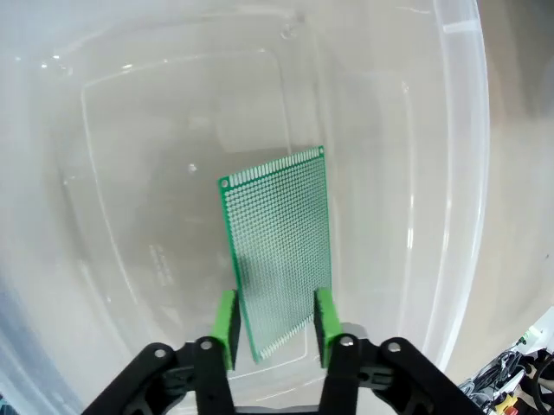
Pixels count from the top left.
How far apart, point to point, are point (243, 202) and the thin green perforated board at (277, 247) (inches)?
I'd say 1.5 inches.

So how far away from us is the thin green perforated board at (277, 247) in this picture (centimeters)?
About 17.6 centimeters.

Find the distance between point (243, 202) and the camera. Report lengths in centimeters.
Approximately 15.3 centimeters.

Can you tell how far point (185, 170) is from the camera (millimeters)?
Maybe 169 millimeters.

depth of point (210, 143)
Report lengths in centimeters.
It's roughly 16.8 centimeters from the lens.

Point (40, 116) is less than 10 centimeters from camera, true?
no

